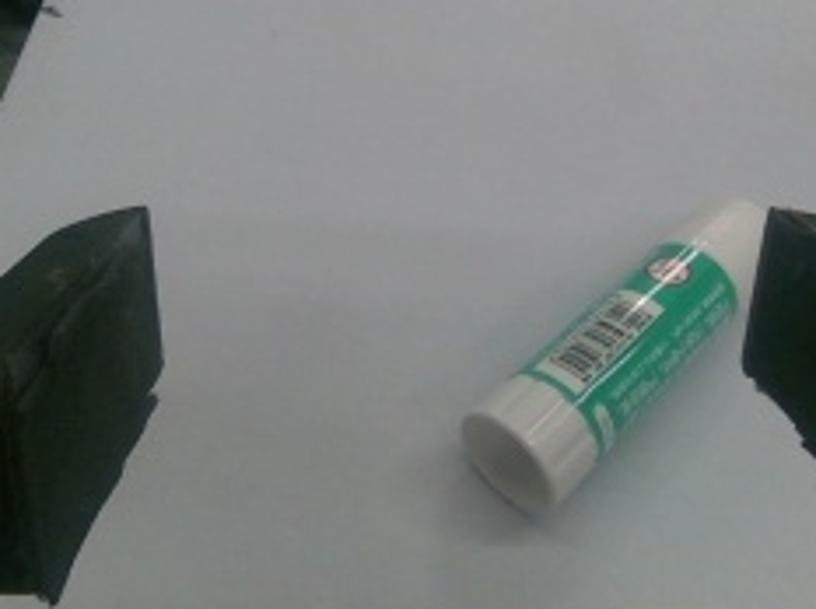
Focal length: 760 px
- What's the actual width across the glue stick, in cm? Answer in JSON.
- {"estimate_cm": 2.2}
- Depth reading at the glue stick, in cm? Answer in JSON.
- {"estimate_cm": 16.4}
